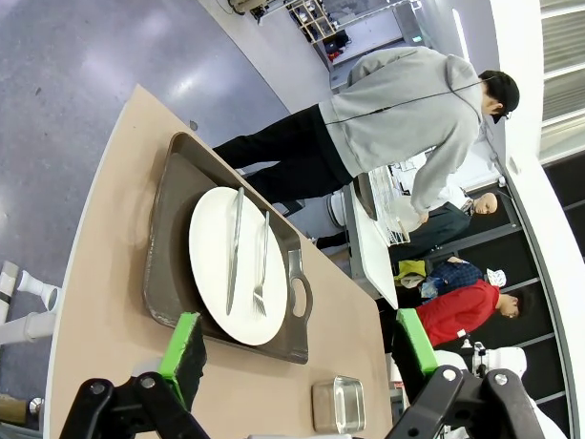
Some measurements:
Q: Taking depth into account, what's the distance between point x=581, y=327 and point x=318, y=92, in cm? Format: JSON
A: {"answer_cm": 462.1}
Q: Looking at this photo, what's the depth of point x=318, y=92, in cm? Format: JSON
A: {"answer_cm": 477.5}
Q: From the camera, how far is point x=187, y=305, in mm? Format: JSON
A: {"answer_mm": 427}
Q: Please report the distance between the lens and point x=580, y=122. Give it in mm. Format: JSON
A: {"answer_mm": 3271}
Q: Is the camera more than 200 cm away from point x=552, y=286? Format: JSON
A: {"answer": true}
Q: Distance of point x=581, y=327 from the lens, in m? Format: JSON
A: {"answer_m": 2.736}
